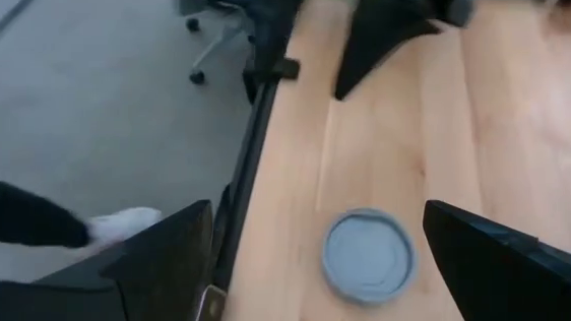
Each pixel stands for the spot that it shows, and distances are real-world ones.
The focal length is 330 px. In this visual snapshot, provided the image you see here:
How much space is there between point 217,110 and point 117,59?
650 millimetres

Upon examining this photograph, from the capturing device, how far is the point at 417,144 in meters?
0.307

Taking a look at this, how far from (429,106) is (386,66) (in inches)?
2.64

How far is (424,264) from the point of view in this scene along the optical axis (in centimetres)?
25.2

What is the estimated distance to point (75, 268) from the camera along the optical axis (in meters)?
0.064

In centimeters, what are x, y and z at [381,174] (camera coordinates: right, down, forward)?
(8.6, 1.2, 29.4)

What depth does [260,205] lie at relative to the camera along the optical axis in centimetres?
28.7

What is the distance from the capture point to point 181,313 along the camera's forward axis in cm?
8.4

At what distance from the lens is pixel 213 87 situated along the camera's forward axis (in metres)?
1.485

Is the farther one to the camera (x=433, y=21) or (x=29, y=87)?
(x=29, y=87)

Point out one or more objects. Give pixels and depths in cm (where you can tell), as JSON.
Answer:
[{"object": "can", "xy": [369, 255], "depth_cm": 23.4}, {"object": "white shoe", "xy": [122, 223]}]

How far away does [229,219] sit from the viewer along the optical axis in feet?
0.924

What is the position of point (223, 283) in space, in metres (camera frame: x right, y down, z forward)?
(-0.047, 0.094, 0.253)

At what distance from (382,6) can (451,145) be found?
15.5cm

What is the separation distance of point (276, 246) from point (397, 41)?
176mm

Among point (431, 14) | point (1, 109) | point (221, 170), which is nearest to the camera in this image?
point (431, 14)

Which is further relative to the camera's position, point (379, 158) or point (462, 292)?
point (379, 158)

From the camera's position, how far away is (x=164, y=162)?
1300 mm
